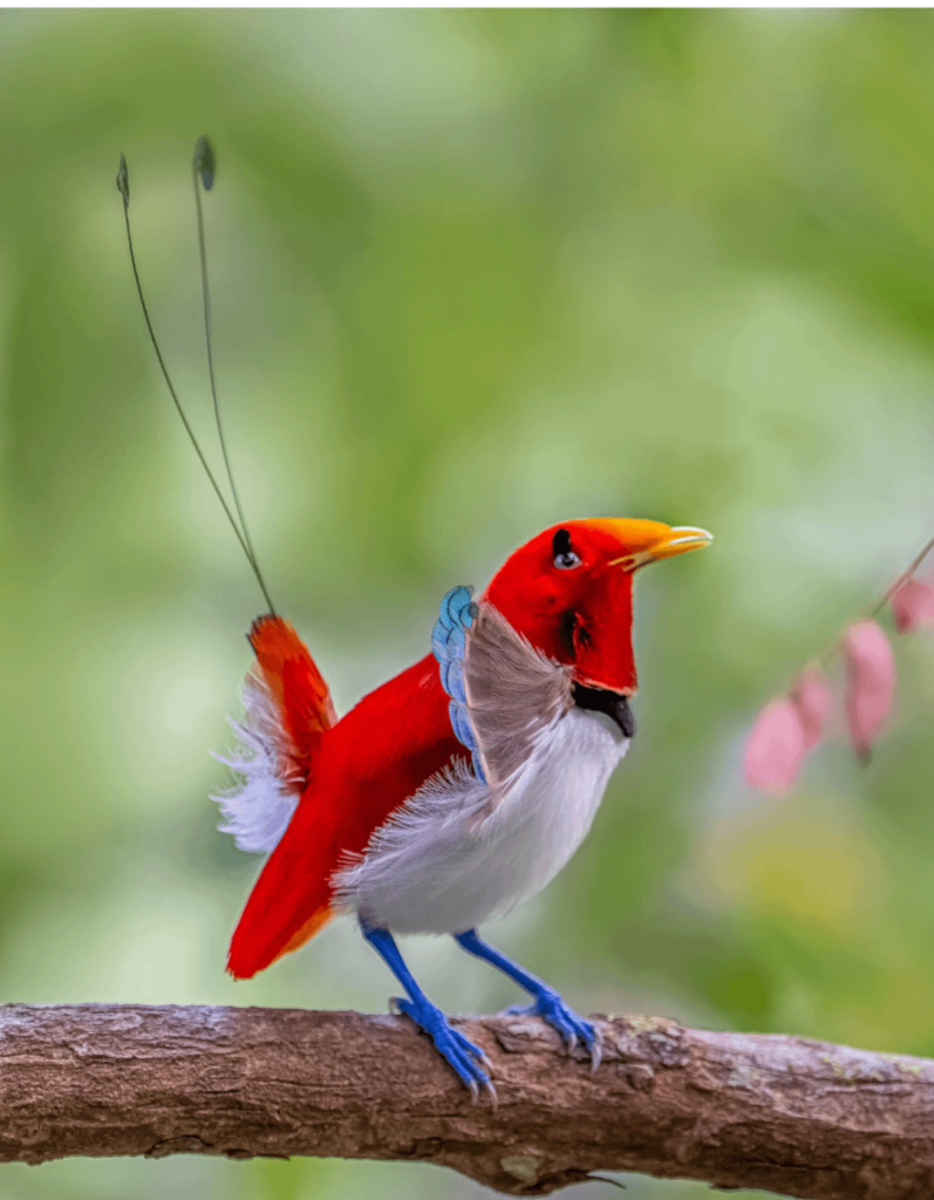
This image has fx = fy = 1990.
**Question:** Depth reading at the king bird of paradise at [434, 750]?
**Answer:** 45 cm

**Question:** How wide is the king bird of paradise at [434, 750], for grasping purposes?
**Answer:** 9 cm

